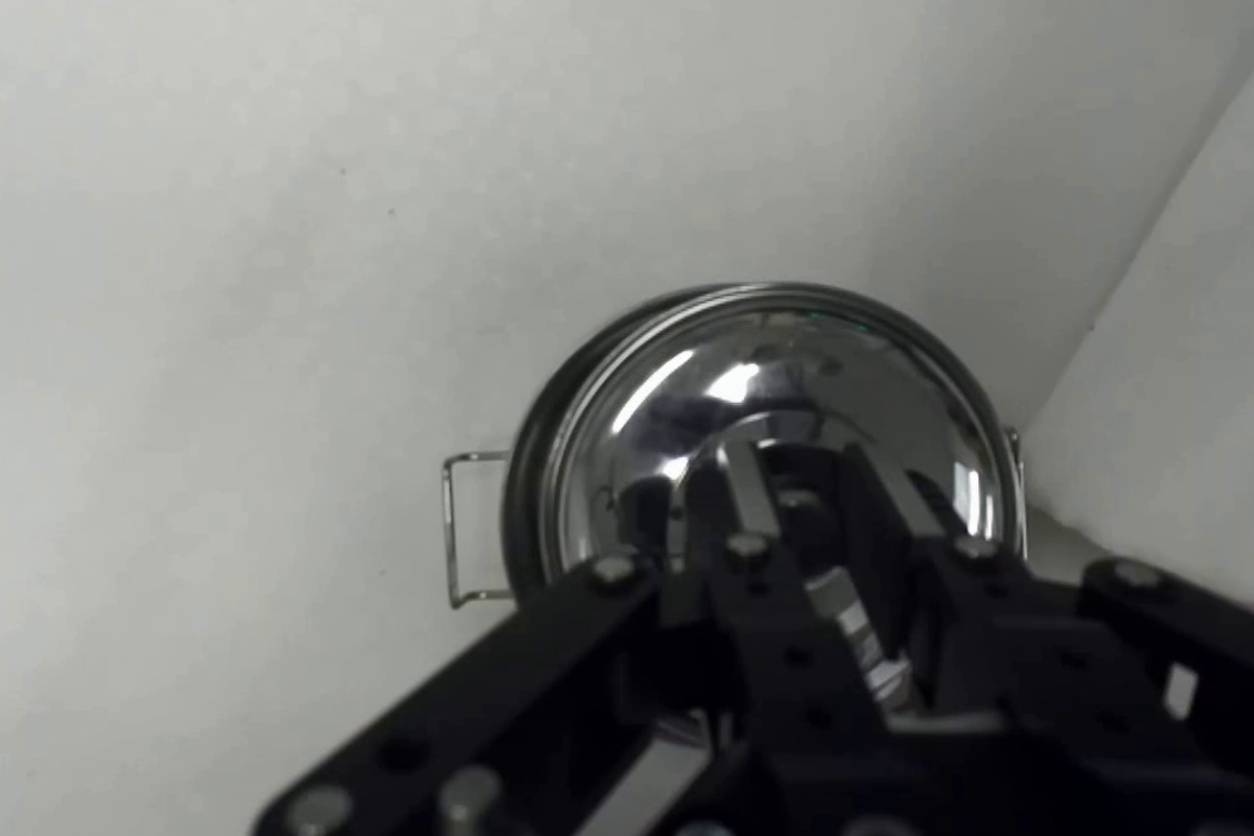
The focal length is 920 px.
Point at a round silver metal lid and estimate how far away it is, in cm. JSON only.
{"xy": [773, 365], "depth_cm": 20.0}
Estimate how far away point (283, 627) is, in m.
0.232
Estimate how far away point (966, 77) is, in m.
0.236
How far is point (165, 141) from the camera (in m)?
0.226
